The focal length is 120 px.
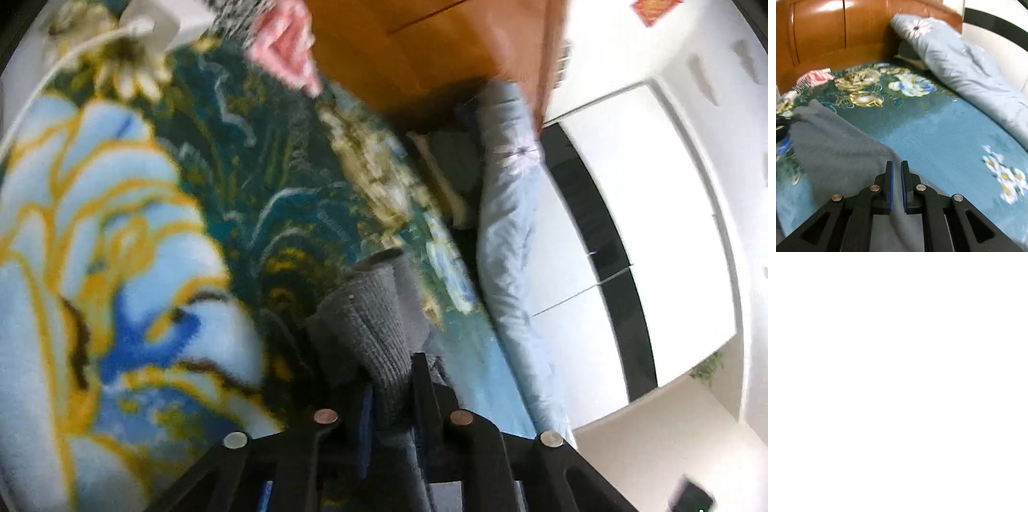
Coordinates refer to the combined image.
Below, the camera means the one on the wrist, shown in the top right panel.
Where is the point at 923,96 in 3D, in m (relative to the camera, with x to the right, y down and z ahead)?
(0.076, -0.104, 0.420)

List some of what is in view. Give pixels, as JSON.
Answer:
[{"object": "printed flower", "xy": [917, 28]}, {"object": "glossy orange-brown wooden headboard", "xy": [827, 37]}, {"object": "grey knitted garment", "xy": [833, 147]}]

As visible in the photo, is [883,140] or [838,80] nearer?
[883,140]

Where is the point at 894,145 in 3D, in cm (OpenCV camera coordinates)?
(-1.7, 4.1, 25.7)

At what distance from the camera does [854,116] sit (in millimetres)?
311

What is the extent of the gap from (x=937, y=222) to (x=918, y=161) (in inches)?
7.64

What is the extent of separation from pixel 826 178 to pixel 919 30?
2.069 ft

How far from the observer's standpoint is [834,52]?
0.484m

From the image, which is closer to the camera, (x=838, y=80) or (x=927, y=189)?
(x=927, y=189)

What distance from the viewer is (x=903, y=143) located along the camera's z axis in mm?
264

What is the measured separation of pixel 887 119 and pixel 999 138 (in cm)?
36.8

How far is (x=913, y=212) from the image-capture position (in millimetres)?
61

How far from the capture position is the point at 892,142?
0.261 metres

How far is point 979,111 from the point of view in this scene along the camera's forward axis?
1.310ft

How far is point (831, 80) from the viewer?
452 millimetres

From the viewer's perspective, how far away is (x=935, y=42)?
46.7cm

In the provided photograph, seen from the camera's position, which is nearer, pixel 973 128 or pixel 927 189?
pixel 927 189

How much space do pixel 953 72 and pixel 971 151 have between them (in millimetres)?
325
